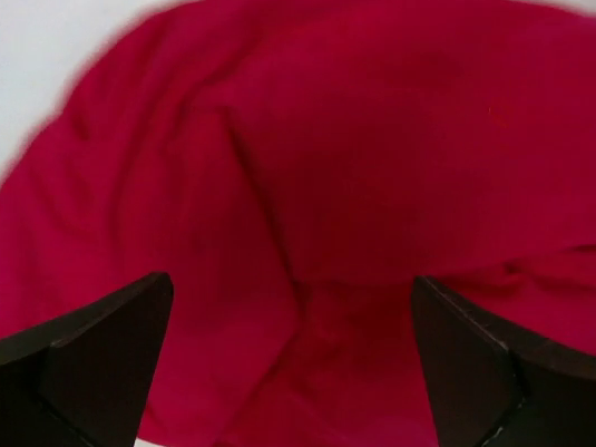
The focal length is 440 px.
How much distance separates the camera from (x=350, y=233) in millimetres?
218

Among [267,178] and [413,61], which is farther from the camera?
[267,178]

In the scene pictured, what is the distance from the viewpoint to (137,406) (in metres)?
0.122

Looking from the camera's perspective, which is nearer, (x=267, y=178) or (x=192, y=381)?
(x=267, y=178)

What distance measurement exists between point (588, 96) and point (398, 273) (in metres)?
0.116

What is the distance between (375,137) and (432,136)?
0.026m

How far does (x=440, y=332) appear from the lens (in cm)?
11.5

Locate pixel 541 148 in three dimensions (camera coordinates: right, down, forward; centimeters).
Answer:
(11.1, -3.4, 19.7)

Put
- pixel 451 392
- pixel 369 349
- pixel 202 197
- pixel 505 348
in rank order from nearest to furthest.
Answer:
1. pixel 505 348
2. pixel 451 392
3. pixel 202 197
4. pixel 369 349

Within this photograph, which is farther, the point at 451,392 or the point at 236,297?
the point at 236,297

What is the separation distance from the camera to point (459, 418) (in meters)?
0.101

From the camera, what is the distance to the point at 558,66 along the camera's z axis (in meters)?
0.186

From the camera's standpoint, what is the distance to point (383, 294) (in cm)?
23.0

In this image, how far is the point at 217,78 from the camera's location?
0.196m

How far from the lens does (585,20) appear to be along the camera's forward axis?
7.09 inches

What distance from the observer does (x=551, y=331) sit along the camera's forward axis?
21.0cm

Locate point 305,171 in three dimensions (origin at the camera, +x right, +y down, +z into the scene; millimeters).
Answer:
(4, -25, 211)

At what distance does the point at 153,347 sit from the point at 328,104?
125 millimetres

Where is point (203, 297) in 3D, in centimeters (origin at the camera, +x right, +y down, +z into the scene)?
(-5.0, 3.9, 23.3)

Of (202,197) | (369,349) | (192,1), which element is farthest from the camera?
(369,349)

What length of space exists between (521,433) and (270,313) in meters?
0.177

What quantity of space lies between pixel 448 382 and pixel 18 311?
0.243 metres

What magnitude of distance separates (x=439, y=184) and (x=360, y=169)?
3.8 centimetres
